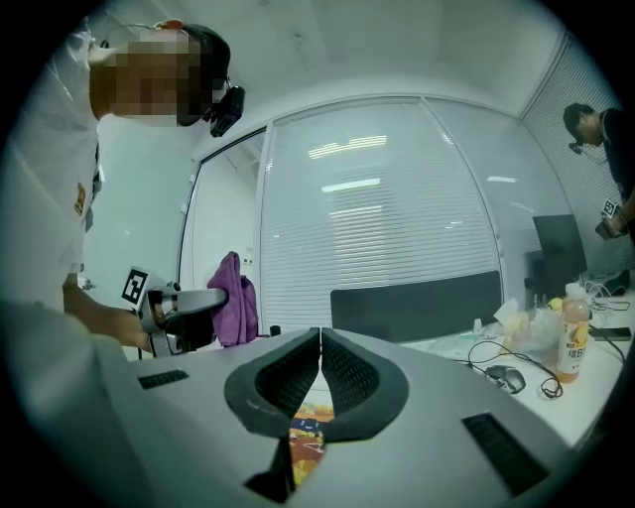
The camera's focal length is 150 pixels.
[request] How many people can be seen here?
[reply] There are two people in view.
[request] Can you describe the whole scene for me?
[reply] This is a fisheye view from a gripper in an office-like room with glass partitions and blinds. The gripper's dark jaws are holding a colourful item in the foreground, while another gripper on the left holds a purple cloth. People wearing head-mounted gear stand at either side, and a white table on the right holds a bottle, a computer mouse and some cables.
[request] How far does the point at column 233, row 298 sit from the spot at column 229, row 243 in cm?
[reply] 198.5 centimeters
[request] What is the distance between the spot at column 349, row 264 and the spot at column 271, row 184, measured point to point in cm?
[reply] 69.8 centimeters
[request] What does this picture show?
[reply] It shows a wide-angle gripper view of a room where people wearing head-mounted devices are working with hand-held grippers near a cluttered white table.
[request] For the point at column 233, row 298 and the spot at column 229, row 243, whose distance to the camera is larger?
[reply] the spot at column 229, row 243
